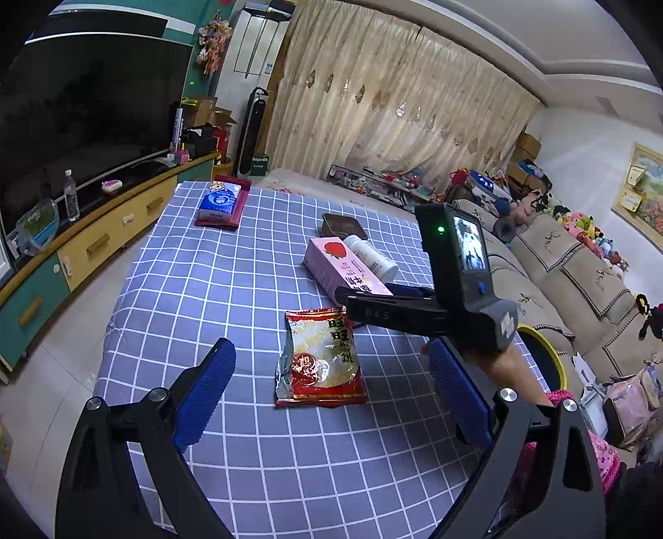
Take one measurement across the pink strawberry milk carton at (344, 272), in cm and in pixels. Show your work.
True size: about 6.0 cm
Edges: (325, 291), (359, 259)
Size in the image = sqrt((359 - 325)^2 + (291 - 259)^2) = 47 px
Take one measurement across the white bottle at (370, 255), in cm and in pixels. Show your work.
True size: about 8.9 cm
Edges: (348, 235), (395, 278)
Size in the image = sqrt((395 - 348)^2 + (278 - 235)^2) = 64 px
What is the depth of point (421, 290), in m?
0.263
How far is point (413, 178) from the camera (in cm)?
261.8
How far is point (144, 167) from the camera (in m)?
1.179
